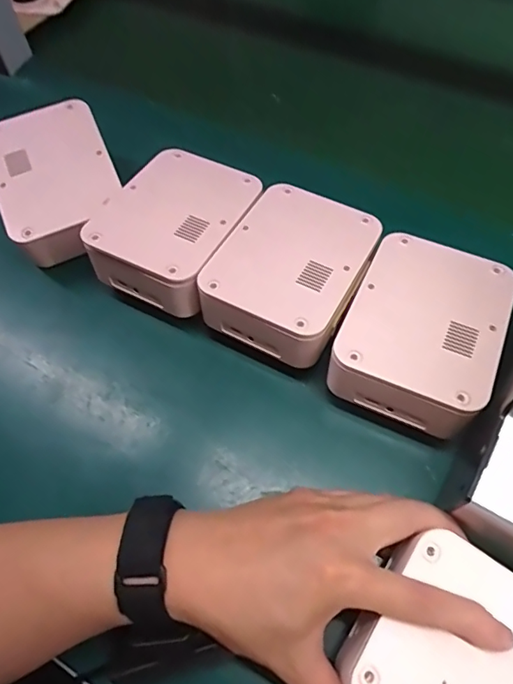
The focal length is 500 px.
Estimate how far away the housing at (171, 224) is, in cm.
39.7
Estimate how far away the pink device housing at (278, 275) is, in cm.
37.3
